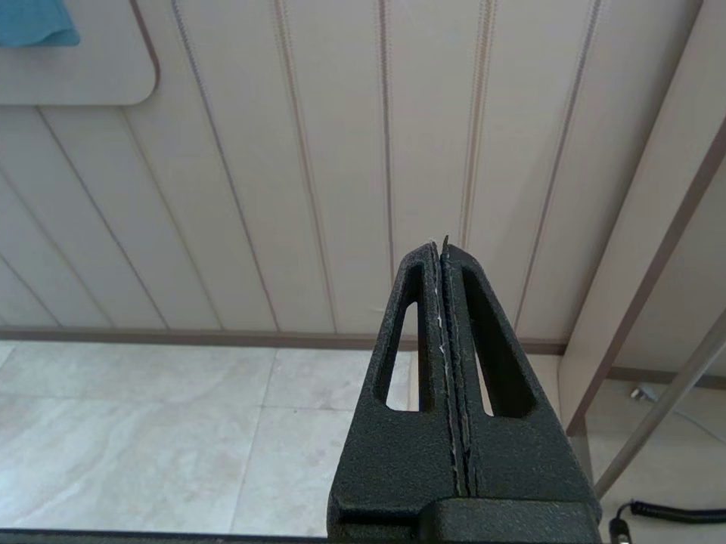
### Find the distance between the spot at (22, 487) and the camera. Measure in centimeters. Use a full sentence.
Along the camera's viewing axis, the spot at (22, 487) is 92.5 centimetres out.

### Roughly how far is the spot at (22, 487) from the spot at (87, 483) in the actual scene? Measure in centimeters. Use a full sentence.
Between the spot at (22, 487) and the spot at (87, 483), the distance is 11.9 centimetres.

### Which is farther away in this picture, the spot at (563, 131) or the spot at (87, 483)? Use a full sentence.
When the spot at (563, 131) and the spot at (87, 483) are compared by camera distance, the farther is the spot at (87, 483).

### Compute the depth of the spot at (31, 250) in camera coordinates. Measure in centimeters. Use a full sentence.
In camera coordinates, the spot at (31, 250) has a depth of 92.6 centimetres.

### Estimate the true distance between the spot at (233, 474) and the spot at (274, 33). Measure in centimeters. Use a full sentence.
The straight-line distance between the spot at (233, 474) and the spot at (274, 33) is 71.6 centimetres.

